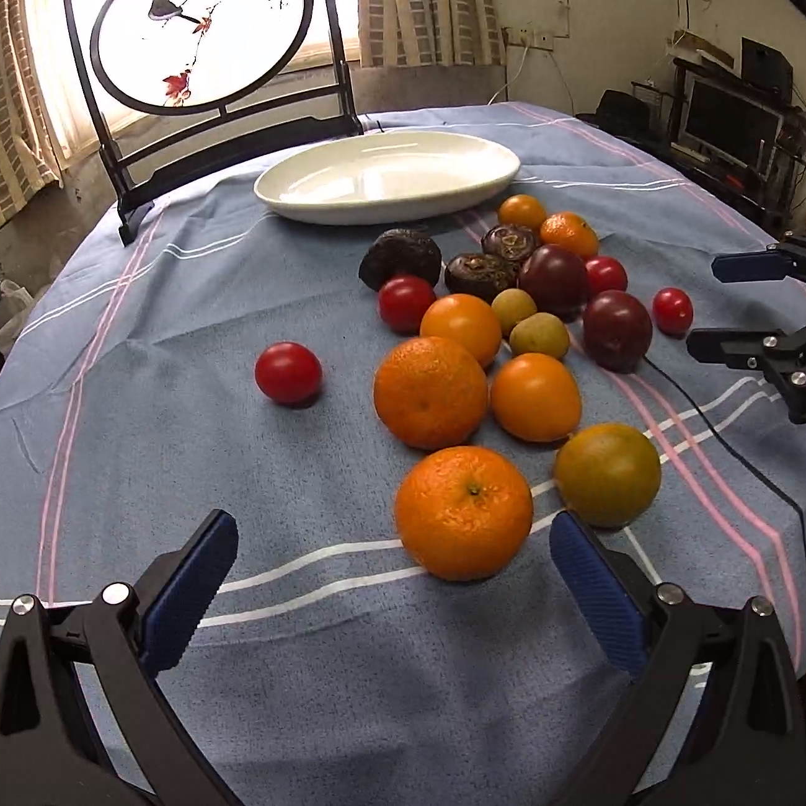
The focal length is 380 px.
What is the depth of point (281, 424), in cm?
17.1
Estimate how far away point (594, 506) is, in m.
0.11
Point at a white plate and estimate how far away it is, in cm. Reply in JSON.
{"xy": [385, 177], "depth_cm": 34.2}
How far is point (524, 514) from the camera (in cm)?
10.6
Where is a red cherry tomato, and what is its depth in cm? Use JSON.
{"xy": [289, 371], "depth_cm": 16.5}
